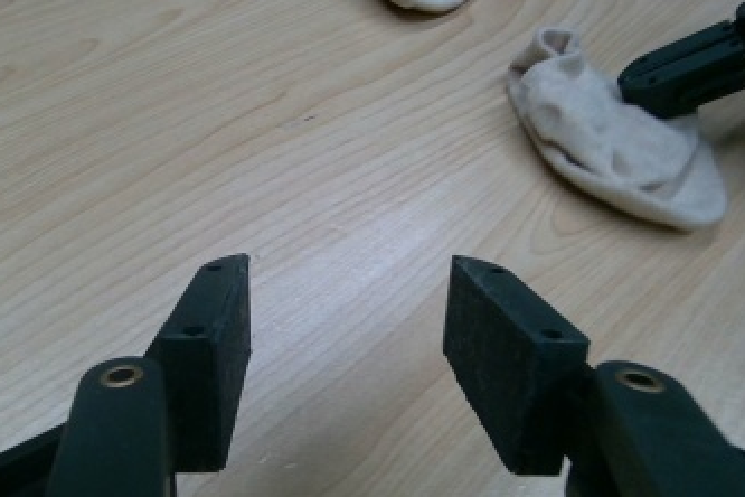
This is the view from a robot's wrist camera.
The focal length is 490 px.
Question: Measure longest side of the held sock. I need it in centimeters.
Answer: My estimate is 11.1 centimeters.

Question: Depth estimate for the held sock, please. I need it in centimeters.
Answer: It's roughly 19.5 centimeters from the lens.

